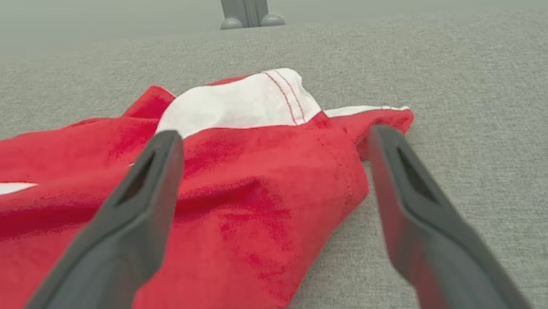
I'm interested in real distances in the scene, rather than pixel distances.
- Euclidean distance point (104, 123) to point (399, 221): 21.6cm
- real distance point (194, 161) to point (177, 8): 60.6cm
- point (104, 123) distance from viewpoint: 26.6cm
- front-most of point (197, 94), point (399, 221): point (399, 221)
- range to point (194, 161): 21.9cm
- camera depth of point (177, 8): 75.9cm
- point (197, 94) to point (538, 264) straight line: 18.5cm
